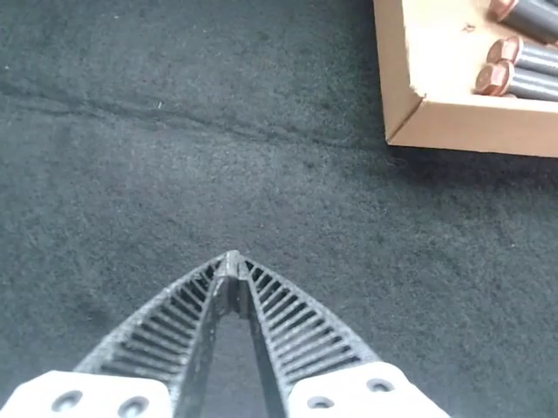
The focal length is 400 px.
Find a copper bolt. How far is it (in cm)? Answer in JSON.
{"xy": [494, 76], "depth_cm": 19.5}
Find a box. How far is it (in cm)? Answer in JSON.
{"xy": [434, 43], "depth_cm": 21.7}
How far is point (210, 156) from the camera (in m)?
0.18
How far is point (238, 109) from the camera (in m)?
0.19
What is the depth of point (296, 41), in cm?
21.3
